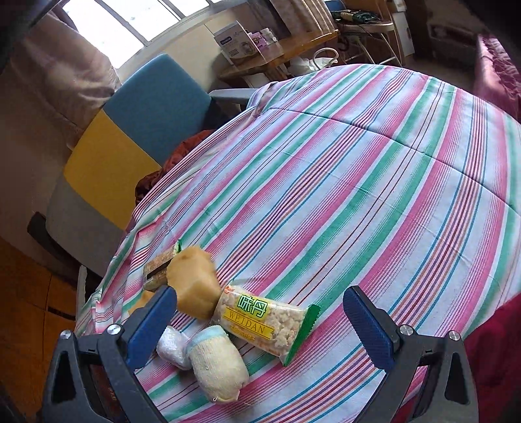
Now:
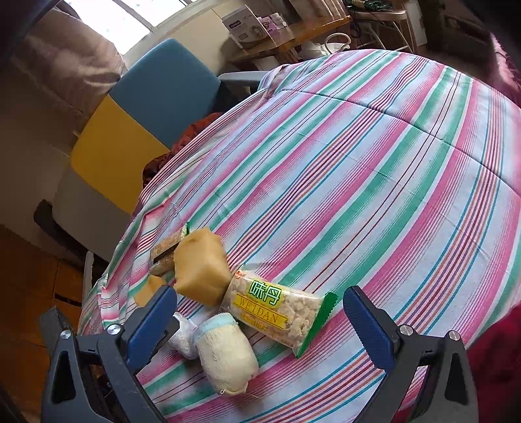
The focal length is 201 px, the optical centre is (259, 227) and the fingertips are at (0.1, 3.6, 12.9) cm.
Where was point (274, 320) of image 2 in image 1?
[261, 331]
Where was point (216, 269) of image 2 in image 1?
[206, 284]
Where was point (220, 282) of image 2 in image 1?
[210, 297]
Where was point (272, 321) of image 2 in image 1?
[259, 332]
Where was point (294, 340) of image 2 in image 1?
[281, 349]
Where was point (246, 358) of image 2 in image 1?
[236, 367]
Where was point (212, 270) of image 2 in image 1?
[203, 285]
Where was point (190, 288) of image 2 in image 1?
[182, 302]
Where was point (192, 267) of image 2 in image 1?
[184, 282]
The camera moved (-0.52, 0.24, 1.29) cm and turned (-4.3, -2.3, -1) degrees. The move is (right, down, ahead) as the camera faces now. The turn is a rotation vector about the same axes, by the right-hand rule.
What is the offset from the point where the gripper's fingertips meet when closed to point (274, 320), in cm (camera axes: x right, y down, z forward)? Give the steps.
Match in image 1: (261, 331)
Lens distortion: small
Without the rotation = (261, 331) rotated by (4.3, 2.3, 1) degrees = (267, 313)
Disparity in x = 267 - 274 = -7 px, too small to triangulate
Estimated depth ~ 15.5 cm
Right of the camera ~ 1.2 cm
Down from the camera ~ 7.8 cm
From the fingertips = (right, down, depth) - fingertips = (1.2, 7.8, 15.5) - (0.1, 3.6, 12.9) = (1.1, 4.2, 2.6) cm
Between the fingers? no
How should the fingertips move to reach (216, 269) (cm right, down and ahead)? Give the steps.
Match in image 1: (206, 284)
Lens distortion: small
Without the rotation = (206, 284) rotated by (4.3, 2.3, 1) degrees = (215, 267)
Disparity in y = 267 - 269 = -2 px, too small to triangulate
Estimated depth ~ 19.6 cm
Right of the camera ~ -4.4 cm
Down from the camera ~ 4.2 cm
From the fingertips = (right, down, depth) - fingertips = (-4.4, 4.2, 19.6) - (0.1, 3.6, 12.9) = (-4.5, 0.6, 6.7) cm
Between the fingers? no
